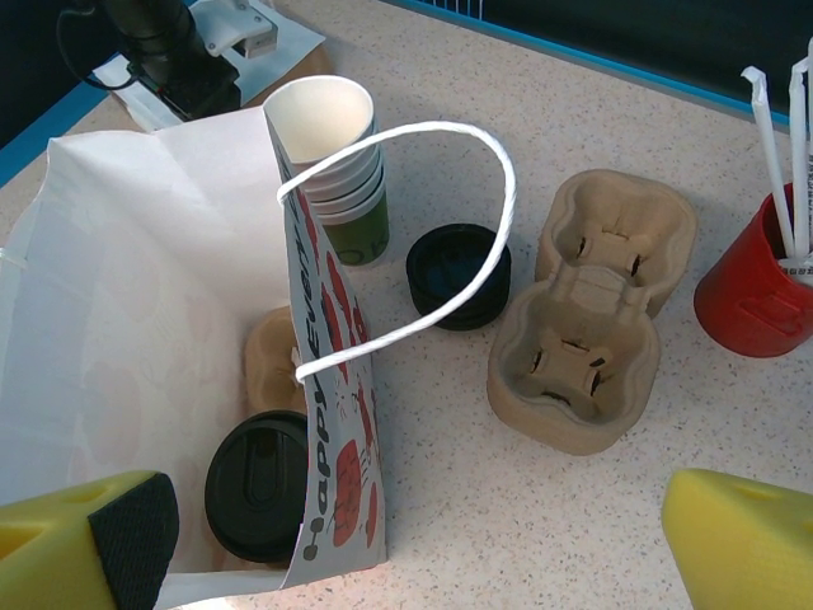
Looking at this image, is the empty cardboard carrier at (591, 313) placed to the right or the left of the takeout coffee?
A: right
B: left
A
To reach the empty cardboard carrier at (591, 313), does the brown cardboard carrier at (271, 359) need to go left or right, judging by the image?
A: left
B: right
B
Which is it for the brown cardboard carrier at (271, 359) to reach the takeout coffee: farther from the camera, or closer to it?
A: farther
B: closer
B
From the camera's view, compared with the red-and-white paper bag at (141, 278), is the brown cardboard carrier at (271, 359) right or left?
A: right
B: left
A
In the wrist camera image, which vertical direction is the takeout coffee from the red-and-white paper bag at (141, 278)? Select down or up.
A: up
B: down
B
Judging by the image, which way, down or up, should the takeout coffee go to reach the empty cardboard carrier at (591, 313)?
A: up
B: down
A
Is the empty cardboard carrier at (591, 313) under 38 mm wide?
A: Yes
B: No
B
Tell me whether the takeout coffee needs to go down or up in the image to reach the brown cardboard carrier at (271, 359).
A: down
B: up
B
